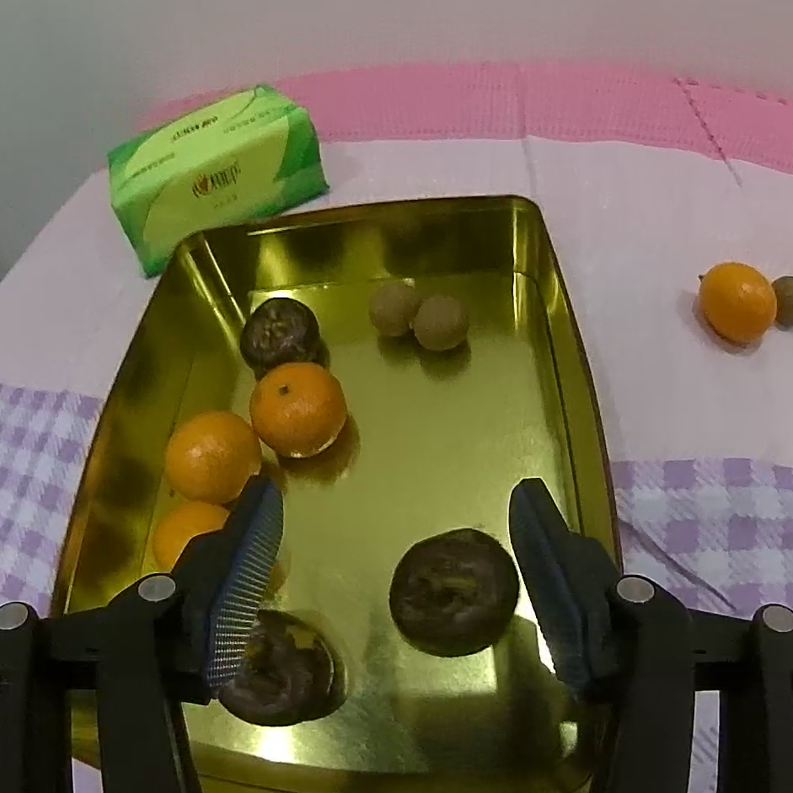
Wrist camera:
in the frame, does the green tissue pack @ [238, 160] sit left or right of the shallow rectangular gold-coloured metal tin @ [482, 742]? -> left
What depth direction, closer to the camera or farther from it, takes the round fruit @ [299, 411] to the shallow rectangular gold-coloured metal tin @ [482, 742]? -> closer
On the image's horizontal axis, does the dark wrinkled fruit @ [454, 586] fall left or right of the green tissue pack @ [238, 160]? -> right
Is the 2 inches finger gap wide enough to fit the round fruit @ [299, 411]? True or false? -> True.
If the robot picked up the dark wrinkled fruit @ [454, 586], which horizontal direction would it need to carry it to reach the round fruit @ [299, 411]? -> left
